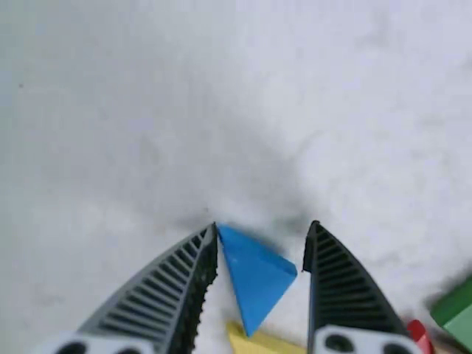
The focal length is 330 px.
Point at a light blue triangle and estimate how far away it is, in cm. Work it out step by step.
Location: (254, 276)
Opposite edges: (231, 281), (293, 264)
Size in the image = sqrt((293 - 231)^2 + (281 - 264)^2) = 64 px
Actual size: about 2.3 cm
Depth = focal length * actual size / size in the image = 330 * 2.3 / 64 = 11.9 cm
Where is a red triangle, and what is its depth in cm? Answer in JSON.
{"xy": [421, 332], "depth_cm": 13.1}
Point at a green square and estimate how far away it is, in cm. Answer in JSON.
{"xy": [453, 314], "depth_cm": 12.7}
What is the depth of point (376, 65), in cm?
10.6
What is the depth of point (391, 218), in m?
0.123
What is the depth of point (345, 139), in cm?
11.3
